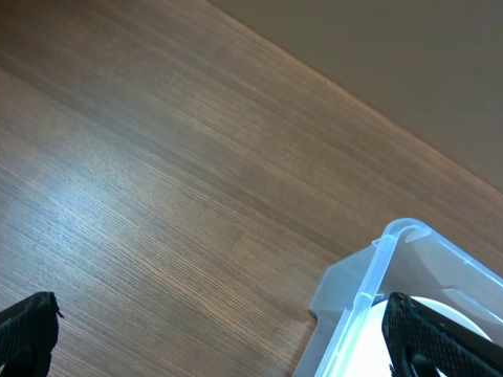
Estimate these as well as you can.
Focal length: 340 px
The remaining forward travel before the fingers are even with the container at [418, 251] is 17.1 centimetres.
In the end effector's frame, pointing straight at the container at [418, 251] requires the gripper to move down.
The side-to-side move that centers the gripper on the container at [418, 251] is 17.1 centimetres right.
